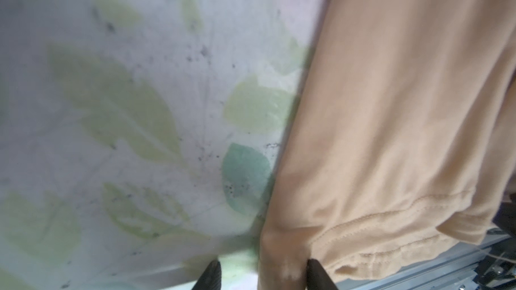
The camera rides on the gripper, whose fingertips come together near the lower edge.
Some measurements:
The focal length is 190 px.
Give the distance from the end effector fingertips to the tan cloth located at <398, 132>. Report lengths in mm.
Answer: 88
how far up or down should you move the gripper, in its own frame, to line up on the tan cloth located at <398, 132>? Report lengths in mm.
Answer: 61 up
